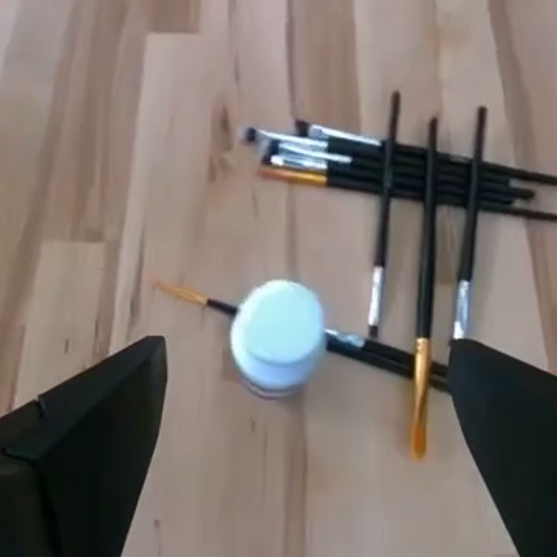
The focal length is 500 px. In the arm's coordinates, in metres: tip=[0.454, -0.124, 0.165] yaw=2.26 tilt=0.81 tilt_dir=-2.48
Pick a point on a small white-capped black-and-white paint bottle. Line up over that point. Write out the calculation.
Small white-capped black-and-white paint bottle: pixel (277, 334)
Going straight down, the gripper lands at: (276, 455)
Gap right in the picture ~ -0.005 m
Gap up in the picture ~ 0.022 m
Picture right, in the arm's axes = (cos(yaw), sin(yaw)) = (cos(2.26), sin(2.26)) = (-0.636, 0.772)
Picture up, in the arm's axes = (-sin(yaw), cos(yaw)) = (-0.772, -0.636)
Move = gap right * picture right + gap up * picture up = -0.005 * (-0.636, 0.772) + 0.022 * (-0.772, -0.636) = (-0.014, -0.018) m
Target = tip + move = (0.454, -0.124) + (-0.014, -0.018) = (0.440, -0.142) m
Distance to move = sqrt((-0.014)**2 + (-0.018)**2) = 0.023 m
Lined up to begin with (within 0.02 m)? 0.023 >= 0.02, so no
